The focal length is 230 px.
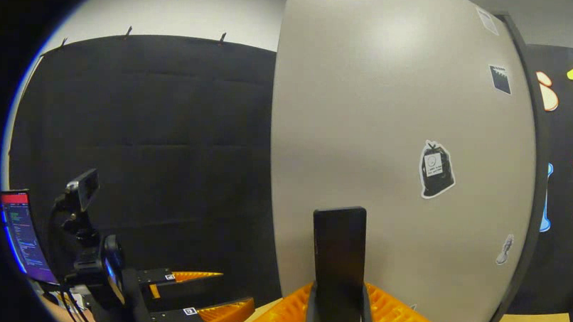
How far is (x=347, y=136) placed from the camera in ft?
0.522

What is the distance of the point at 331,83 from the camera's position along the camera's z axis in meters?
0.164

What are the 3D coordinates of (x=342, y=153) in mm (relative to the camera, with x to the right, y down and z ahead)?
(39, -7, 158)

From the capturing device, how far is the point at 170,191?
2.018 ft

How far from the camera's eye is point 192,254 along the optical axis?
2.061 ft

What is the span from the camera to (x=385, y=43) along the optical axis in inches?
6.37

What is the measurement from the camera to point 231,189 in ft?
2.395

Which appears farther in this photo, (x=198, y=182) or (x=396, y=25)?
(x=198, y=182)

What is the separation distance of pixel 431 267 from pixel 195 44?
86.4cm

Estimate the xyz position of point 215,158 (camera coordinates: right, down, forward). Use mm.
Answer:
(-230, -14, 702)

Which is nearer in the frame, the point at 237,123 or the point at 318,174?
the point at 318,174

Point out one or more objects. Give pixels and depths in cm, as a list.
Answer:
- door handle (338, 276): 11.5 cm

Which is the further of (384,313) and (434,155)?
(434,155)

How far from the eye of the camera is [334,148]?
159 millimetres

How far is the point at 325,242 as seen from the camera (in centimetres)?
11.8

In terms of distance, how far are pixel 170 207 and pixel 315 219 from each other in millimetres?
626

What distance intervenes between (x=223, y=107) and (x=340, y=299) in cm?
70.9

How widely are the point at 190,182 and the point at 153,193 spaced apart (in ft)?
0.424
